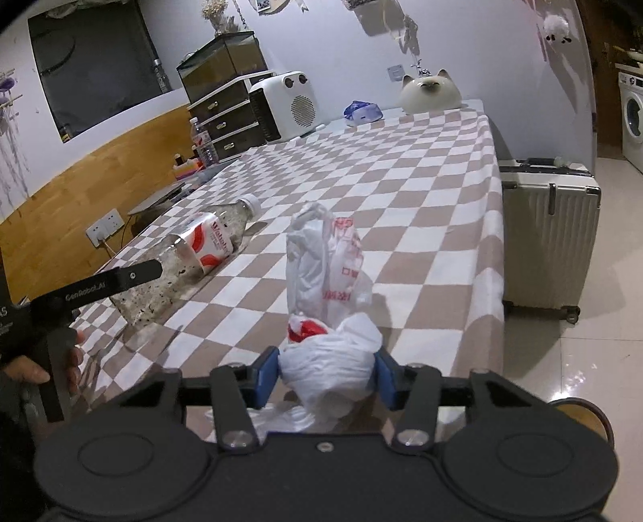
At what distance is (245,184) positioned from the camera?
623mm

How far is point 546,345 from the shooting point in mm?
827

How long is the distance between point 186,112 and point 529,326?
179.6 cm

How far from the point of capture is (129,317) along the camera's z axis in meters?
0.272

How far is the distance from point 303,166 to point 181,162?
0.980m

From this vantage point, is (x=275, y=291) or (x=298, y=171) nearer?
(x=275, y=291)

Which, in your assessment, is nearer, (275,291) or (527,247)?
(275,291)

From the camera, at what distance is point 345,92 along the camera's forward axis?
0.941 meters

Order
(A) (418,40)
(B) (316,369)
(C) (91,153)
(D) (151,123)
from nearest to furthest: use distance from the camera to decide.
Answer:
(B) (316,369) → (A) (418,40) → (C) (91,153) → (D) (151,123)

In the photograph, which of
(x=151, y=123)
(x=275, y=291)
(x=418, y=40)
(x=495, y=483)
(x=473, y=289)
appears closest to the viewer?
(x=495, y=483)

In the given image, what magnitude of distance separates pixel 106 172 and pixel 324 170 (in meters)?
1.050

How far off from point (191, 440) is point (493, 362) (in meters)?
0.138

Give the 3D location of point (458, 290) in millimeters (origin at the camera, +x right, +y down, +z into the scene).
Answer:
(88, 8, 188)

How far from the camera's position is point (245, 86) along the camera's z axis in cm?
85.6

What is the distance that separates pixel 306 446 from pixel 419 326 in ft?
0.451

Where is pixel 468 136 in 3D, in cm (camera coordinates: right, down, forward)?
(24.4, -24.7, 43.4)

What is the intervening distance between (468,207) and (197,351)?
0.280 metres

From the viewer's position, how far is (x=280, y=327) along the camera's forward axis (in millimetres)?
220

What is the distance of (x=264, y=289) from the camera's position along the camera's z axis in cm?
26.9

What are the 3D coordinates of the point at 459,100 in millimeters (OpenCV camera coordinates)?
(362, -492, 656)

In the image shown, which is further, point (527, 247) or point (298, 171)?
point (527, 247)

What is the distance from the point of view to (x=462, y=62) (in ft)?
2.252

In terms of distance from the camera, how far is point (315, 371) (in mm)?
117
